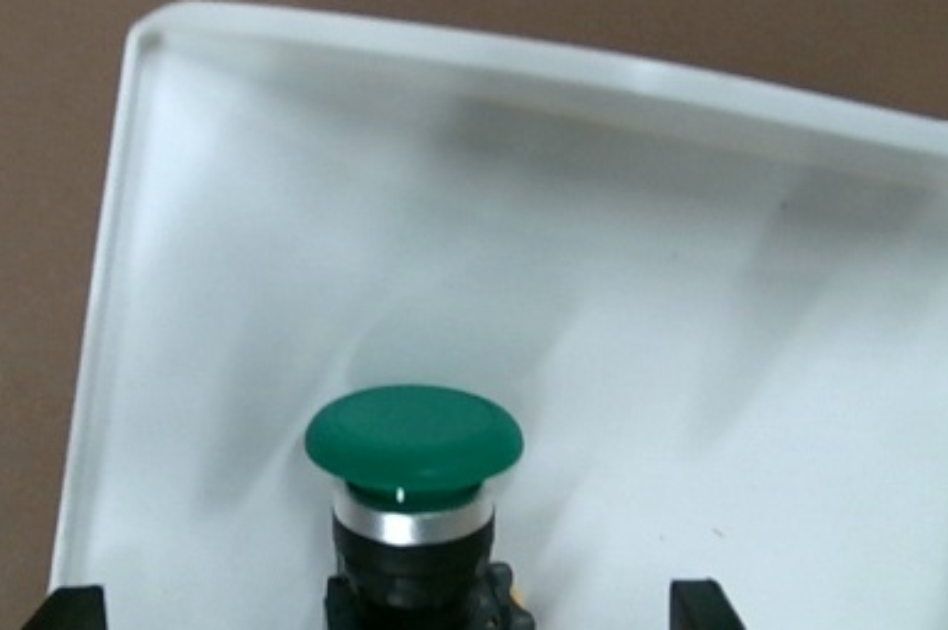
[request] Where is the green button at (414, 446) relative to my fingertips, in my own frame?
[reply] Right 0.4 cm / up 2.4 cm / forward 0.9 cm
